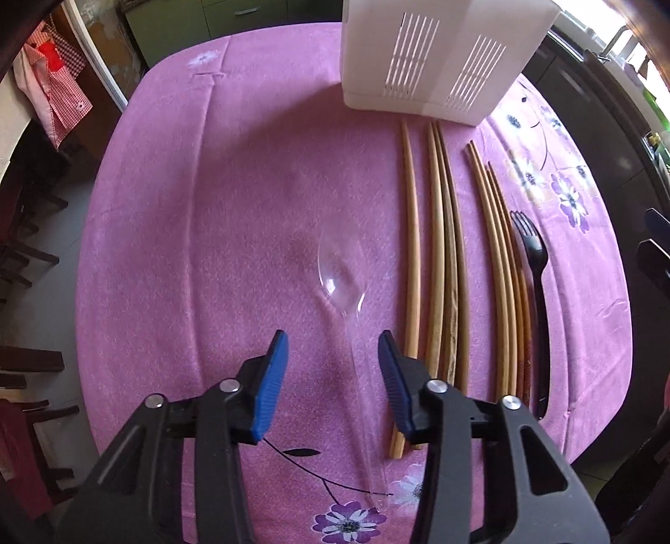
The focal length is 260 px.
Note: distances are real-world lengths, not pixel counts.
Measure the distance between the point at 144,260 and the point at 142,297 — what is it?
0.085 feet

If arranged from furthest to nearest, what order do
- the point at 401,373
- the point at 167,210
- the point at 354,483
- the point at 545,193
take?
the point at 545,193, the point at 167,210, the point at 354,483, the point at 401,373

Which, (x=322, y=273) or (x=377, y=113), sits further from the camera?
(x=377, y=113)

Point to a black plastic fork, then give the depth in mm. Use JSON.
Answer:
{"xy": [536, 272], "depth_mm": 147}

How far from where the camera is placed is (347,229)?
15.4 centimetres

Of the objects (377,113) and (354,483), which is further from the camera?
(377,113)

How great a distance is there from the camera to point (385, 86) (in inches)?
6.05

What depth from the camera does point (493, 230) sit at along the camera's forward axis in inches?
6.11

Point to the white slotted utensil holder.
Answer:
(440, 55)

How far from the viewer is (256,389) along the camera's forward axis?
7.5 centimetres

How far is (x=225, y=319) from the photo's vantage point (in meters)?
0.14

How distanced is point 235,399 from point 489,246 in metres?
0.18

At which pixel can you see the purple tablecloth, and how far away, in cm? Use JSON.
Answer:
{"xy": [201, 218], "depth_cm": 15.2}

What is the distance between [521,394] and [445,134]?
8.34 inches

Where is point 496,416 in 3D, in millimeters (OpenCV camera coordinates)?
(53, 46, 61)

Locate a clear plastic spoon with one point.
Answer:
(341, 289)

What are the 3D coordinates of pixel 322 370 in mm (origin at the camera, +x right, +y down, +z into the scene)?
(-5, 53, 134)

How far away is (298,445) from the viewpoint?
123 millimetres

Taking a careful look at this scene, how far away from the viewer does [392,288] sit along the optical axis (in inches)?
5.78

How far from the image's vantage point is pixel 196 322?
13.7cm

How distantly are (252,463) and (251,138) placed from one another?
0.22 m
